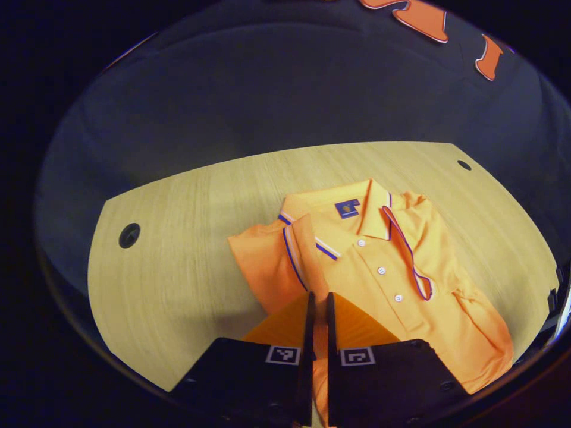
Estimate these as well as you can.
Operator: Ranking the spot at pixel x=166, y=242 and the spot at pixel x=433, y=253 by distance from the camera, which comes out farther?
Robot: The spot at pixel x=166, y=242
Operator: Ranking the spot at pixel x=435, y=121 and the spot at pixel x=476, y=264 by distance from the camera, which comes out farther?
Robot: The spot at pixel x=435, y=121
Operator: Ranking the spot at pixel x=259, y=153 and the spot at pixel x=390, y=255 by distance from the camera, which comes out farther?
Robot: The spot at pixel x=259, y=153
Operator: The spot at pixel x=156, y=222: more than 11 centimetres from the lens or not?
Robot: Yes
